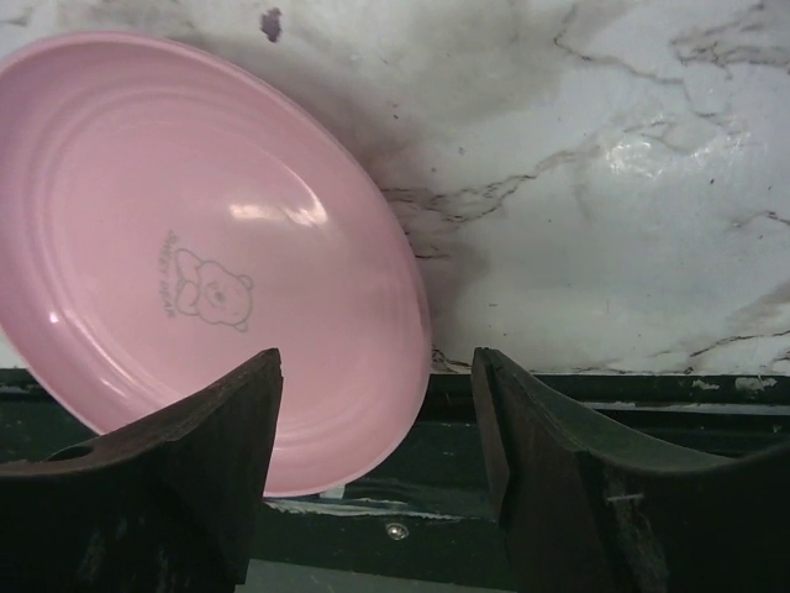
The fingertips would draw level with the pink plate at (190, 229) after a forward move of 7.2 cm.
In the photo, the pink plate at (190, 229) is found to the left of the gripper.
